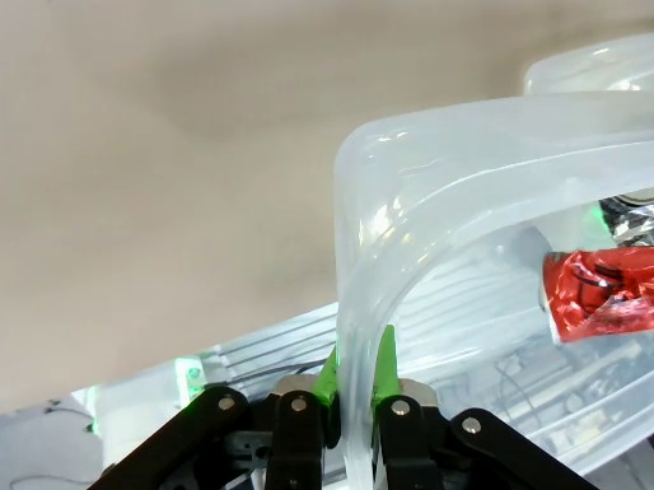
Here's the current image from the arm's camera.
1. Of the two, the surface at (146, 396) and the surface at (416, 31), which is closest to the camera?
The surface at (416, 31).
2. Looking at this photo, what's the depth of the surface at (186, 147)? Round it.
Around 12 inches.
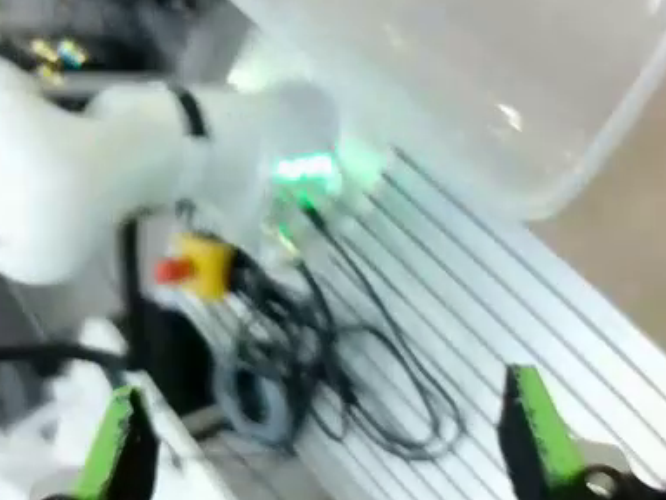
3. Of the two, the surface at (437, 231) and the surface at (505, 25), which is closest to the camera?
The surface at (505, 25).
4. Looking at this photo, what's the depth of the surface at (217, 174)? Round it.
Around 23 inches.
